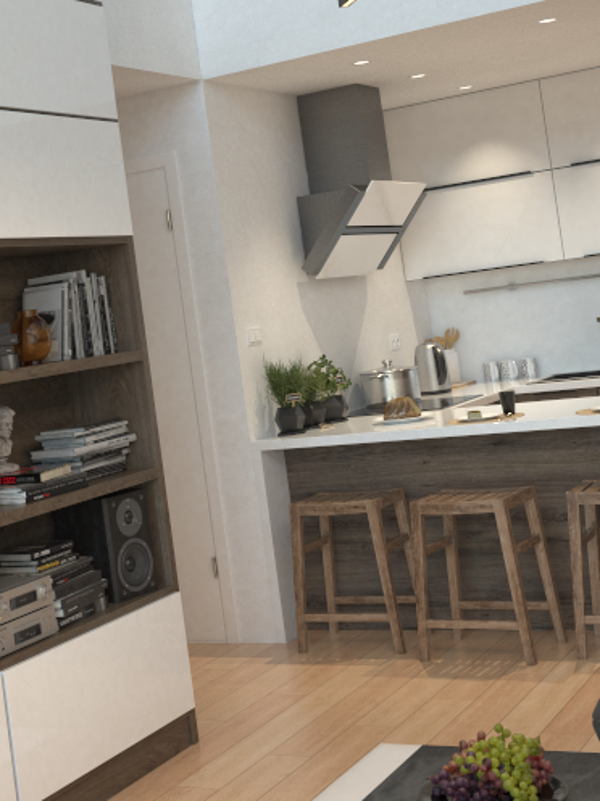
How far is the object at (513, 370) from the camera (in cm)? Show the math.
Endpoints: (483, 372), (537, 369)
Real size ≈ 29.5 cm
Apparent size = √((537 − 483)² + (372 − 369)²) = 54 px
Focal length ≈ 1430 px
Depth = focal length × real size ÷ apparent size = 1430 × 29.5 ÷ 54 = 781.2 cm
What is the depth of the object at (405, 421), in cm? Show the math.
Endpoints: (370, 422), (434, 418)
Real size ≈ 27.1 cm
Apparent size = √((434 − 370)² + (422 − 418)²) = 64 px
Depth = focal length × real size ÷ apparent size = 1430 × 27.1 ÷ 64 = 605.5 cm
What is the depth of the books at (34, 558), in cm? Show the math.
Endpoints: (0, 564), (72, 551)
Real size ≈ 23.4 cm
Apparent size = √((72 − 0)² + (564 − 551)²) = 73 px
Depth = focal length × real size ÷ apparent size = 1430 × 23.4 ÷ 73 = 458.4 cm
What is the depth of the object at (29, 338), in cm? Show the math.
Endpoints: (27, 310), (35, 364)
Real size ≈ 17.1 cm
Apparent size = √((35 − 27)² + (364 − 310)²) = 55 px
Depth = focal length × real size ÷ apparent size = 1430 × 17.1 ÷ 55 = 444.6 cm
